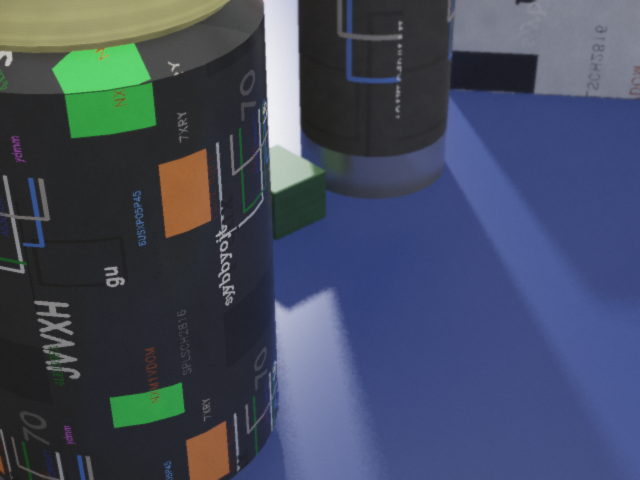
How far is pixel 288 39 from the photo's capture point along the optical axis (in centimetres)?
44.9

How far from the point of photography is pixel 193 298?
20.7 centimetres

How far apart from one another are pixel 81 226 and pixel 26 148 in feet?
0.055

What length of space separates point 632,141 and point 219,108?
0.221 metres

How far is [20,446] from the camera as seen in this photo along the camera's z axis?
0.740 feet

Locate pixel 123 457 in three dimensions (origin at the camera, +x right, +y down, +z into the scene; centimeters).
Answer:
(-3.9, 4.3, 22.1)

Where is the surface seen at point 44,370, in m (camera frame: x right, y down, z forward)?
(-0.052, 0.025, 0.210)

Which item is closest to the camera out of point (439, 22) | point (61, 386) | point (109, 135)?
point (109, 135)

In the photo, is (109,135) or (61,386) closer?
(109,135)

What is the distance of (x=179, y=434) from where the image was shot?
0.222 m

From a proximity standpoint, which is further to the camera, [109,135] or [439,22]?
[439,22]

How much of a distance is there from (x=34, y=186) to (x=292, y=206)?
14.4 centimetres

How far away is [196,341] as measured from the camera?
0.213m

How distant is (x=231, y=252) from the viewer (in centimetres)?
21.0

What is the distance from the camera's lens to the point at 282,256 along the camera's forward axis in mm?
320

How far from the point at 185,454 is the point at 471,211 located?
0.475 feet

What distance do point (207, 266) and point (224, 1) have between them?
49 mm

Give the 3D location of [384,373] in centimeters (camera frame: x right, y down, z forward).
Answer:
(1.6, 3.3, 27.6)

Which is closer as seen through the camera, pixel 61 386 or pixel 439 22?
pixel 61 386

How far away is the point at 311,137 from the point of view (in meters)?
0.345

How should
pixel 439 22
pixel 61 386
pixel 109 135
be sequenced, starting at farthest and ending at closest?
pixel 439 22 → pixel 61 386 → pixel 109 135

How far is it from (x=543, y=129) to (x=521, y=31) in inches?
1.47

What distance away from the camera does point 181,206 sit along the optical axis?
19.6 cm
